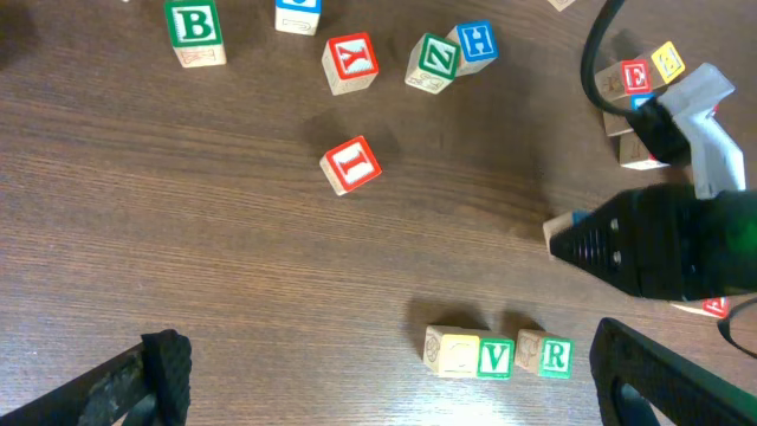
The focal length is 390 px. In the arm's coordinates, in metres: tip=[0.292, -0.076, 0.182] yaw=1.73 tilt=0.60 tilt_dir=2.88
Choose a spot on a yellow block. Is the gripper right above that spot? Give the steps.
Yellow block: pixel (666, 58)
Going straight down, the gripper lands at: (306, 281)
Offset right in the picture ≈ 0.321 m
Offset up in the picture ≈ 0.201 m
Picture right, in the arm's axes = (cos(yaw), sin(yaw)) = (cos(1.73), sin(1.73)) = (-0.159, 0.987)
Picture up, in the arm's axes = (-sin(yaw), cos(yaw)) = (-0.987, -0.159)
Move = offset right * picture right + offset up * picture up = 0.321 * (-0.159, 0.987) + 0.201 * (-0.987, -0.159) = (-0.249, 0.285) m
Target = tip + move = (0.292, -0.076) + (-0.249, 0.285) = (0.043, 0.209) m
Distance to move = sqrt((-0.249)^2 + 0.285^2) = 0.378 m
Lined up (within 0.02 m)? 0.378 >= 0.02, so no
